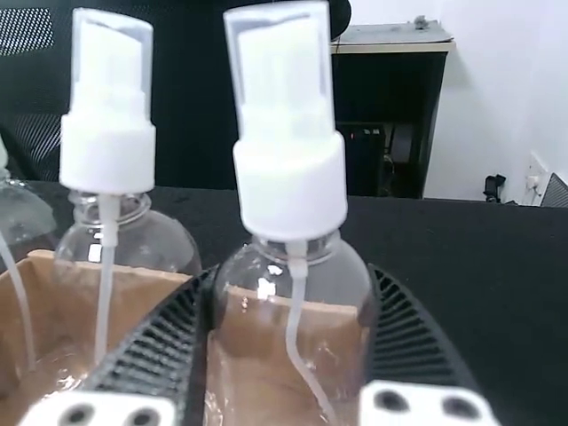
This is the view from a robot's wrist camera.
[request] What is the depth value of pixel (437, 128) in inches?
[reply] 58.4 in
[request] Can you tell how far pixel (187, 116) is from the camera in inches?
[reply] 20.2 in
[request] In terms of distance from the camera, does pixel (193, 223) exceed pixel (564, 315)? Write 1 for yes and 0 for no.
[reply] 1
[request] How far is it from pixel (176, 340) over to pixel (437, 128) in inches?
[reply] 61.0 in
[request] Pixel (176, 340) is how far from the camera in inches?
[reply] 3.7 in
